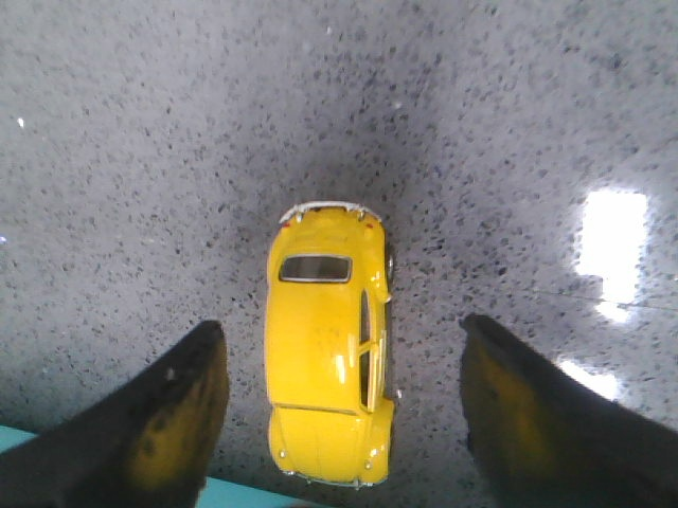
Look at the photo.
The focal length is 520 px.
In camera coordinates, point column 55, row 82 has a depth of 24.0 centimetres.
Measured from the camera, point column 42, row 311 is 24.8 centimetres away.
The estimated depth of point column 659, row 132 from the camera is 17.5 centimetres.
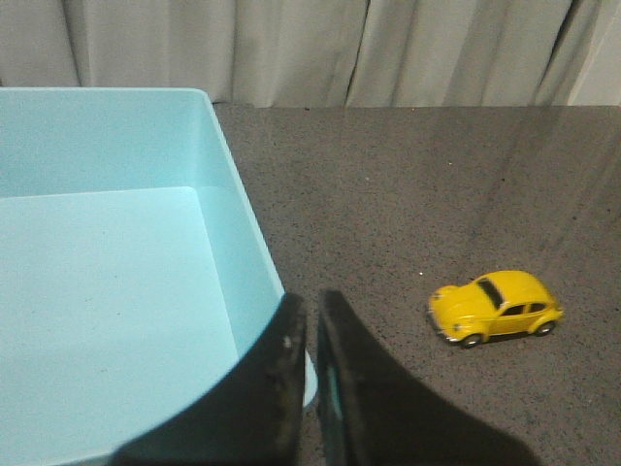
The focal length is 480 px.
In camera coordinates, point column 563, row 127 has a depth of 76.4 centimetres.
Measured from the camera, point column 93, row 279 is 36.9 centimetres away.
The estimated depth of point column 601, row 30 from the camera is 77.9 centimetres.
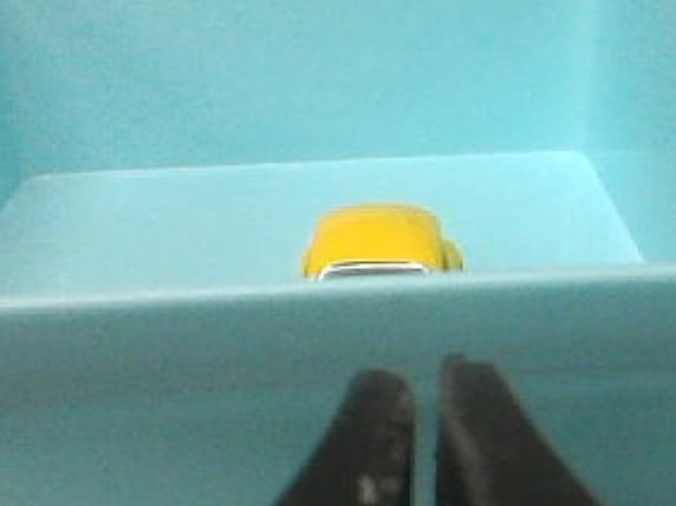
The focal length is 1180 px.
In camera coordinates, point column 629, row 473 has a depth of 15.5 centimetres.
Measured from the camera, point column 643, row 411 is 15.0 centimetres away.
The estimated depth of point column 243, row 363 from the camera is 14.6 centimetres.
